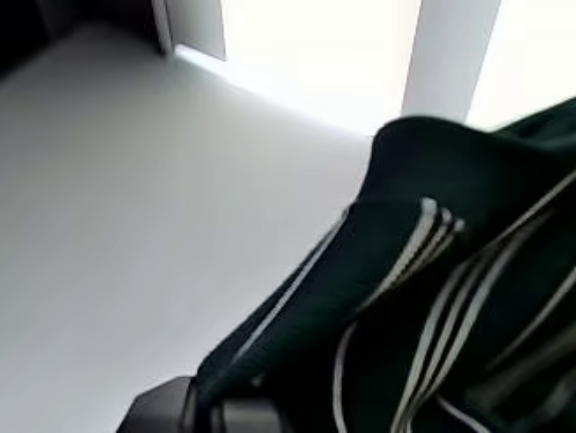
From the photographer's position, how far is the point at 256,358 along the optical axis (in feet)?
0.29

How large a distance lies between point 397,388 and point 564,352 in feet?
0.17

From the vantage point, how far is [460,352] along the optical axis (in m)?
0.12

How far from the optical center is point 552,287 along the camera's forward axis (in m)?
0.13

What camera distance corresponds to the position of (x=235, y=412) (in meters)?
0.08

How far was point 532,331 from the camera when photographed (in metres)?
0.13

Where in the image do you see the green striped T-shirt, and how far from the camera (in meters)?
(539, 328), 0.134 meters

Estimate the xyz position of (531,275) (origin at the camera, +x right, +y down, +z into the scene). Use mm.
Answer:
(55, 14, 133)

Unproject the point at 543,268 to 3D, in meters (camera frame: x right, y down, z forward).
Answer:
(0.058, 0.013, 0.135)

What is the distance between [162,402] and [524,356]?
95mm

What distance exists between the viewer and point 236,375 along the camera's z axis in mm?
85

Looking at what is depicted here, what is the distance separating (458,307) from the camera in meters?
0.12

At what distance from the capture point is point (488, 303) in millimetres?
128
